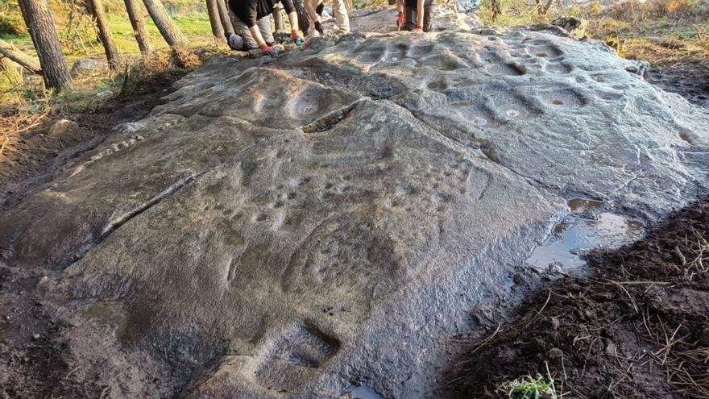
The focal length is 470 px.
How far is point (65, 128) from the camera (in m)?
4.934
